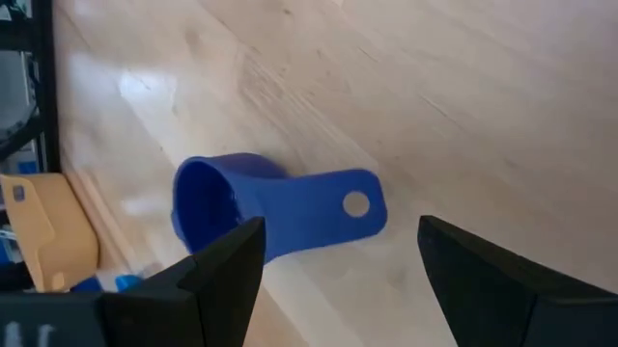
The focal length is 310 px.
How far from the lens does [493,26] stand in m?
0.104

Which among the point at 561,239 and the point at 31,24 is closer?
the point at 561,239

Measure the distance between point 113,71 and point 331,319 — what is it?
32.1 centimetres

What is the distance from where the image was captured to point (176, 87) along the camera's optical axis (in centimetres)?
24.7

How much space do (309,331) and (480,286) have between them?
0.515ft

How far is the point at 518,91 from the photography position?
10.3 centimetres

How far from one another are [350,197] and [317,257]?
55mm

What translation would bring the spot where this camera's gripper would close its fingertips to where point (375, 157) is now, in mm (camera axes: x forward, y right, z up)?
(35, 19, 27)

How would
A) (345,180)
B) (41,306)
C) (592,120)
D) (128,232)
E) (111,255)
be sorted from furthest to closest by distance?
(111,255), (128,232), (345,180), (592,120), (41,306)

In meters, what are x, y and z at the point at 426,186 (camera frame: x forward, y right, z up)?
(0.131, 0.049, -0.005)

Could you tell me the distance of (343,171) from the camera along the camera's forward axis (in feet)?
0.473

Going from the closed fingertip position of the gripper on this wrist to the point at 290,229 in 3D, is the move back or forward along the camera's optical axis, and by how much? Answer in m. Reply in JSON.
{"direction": "forward", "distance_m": 0.027}

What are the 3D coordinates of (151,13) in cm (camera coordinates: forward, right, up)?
(24.7, -12.7, 12.9)

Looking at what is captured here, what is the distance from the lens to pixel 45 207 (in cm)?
48.6

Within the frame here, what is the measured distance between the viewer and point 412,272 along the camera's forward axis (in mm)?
145

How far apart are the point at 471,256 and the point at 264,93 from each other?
0.469 ft

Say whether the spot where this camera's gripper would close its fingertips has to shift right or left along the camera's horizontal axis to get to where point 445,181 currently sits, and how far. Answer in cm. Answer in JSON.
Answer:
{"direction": "right", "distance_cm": 4.4}

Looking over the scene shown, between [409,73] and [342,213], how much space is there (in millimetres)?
65

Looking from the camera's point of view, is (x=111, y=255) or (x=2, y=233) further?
(x=2, y=233)

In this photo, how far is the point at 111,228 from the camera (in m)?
0.449

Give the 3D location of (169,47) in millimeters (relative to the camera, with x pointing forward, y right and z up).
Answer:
(240, -108, 99)

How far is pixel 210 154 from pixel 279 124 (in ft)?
0.261

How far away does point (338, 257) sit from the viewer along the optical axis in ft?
0.568

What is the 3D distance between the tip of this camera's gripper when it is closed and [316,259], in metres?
0.082

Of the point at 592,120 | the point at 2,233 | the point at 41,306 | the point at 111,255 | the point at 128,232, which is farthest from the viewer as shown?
the point at 2,233

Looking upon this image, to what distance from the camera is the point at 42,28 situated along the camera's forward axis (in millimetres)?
409

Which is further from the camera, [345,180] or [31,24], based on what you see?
[31,24]
